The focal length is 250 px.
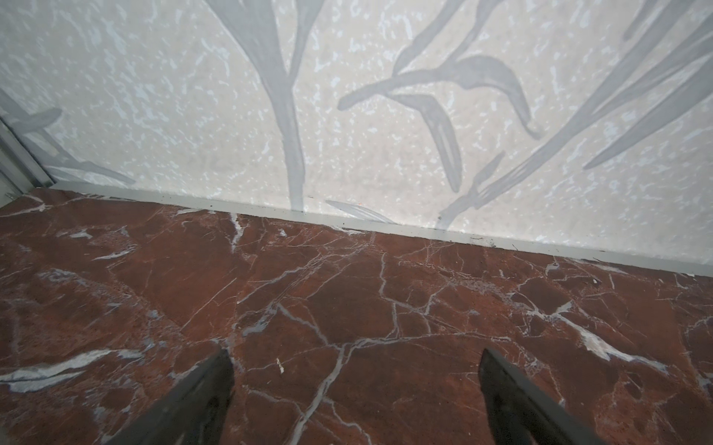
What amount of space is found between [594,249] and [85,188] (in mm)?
702

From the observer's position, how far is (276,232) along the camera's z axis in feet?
0.996

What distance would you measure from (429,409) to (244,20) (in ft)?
1.133

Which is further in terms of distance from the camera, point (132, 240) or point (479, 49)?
point (132, 240)

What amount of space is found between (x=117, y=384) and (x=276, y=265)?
0.143 meters

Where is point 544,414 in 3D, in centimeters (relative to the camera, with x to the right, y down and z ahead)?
(4.8, 4.6, 6.3)

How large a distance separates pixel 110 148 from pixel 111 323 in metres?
0.241

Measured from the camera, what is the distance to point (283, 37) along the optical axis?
0.236 metres

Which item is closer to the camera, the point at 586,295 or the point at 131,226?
the point at 586,295

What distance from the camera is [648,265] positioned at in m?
0.305

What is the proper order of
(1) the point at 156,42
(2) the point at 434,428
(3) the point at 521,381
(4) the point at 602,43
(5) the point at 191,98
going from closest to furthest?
(3) the point at 521,381 < (2) the point at 434,428 < (4) the point at 602,43 < (1) the point at 156,42 < (5) the point at 191,98

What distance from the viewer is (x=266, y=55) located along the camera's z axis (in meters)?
0.247

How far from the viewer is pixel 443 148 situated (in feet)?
0.927

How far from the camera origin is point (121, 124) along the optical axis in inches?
12.22

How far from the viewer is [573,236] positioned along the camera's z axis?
332mm

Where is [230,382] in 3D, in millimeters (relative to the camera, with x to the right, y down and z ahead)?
(-47, 57, 94)

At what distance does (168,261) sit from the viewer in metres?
0.266
